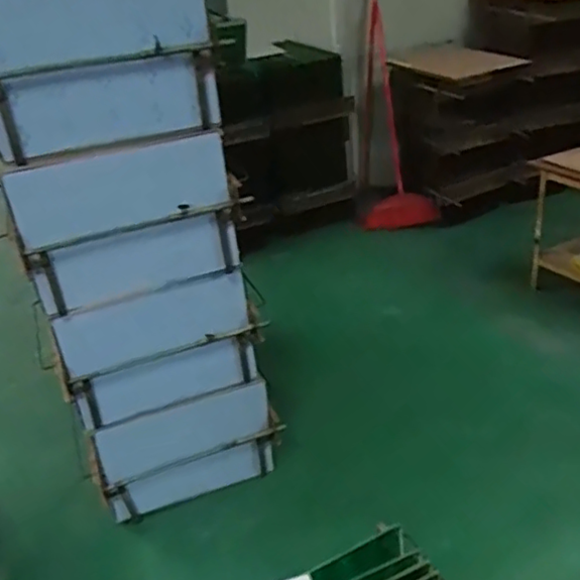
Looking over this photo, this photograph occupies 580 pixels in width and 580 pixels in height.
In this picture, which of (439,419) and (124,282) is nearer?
(124,282)

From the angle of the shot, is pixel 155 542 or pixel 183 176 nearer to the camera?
pixel 183 176

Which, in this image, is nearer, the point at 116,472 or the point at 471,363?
the point at 116,472

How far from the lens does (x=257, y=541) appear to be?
1738 mm

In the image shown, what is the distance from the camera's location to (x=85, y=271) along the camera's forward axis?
1445 mm

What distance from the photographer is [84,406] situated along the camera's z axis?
1.61 meters

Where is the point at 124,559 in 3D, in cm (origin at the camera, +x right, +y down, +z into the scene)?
(-42.9, 69.8, 172.3)

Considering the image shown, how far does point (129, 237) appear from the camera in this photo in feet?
4.71

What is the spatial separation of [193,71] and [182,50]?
4.3 cm

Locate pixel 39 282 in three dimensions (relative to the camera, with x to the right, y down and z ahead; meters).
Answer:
(-0.546, -0.016, 1.441)

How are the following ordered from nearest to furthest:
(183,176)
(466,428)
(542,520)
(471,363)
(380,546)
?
(380,546), (183,176), (542,520), (466,428), (471,363)

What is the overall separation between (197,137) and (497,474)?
1195 millimetres

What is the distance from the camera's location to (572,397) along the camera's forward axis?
206.8 cm

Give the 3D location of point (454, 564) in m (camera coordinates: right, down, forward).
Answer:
(0.400, 0.668, 1.615)

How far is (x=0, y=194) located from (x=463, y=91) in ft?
6.54

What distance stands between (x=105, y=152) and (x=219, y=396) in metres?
0.69

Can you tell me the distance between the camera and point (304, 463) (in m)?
1.89

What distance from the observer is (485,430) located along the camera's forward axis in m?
1.94

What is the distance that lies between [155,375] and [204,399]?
0.513 feet

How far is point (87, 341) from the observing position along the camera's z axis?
5.058ft

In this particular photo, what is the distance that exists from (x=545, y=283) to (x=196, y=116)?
5.755 ft

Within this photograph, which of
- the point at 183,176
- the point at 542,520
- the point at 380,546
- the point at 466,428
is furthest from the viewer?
the point at 466,428

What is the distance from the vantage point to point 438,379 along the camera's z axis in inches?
82.48
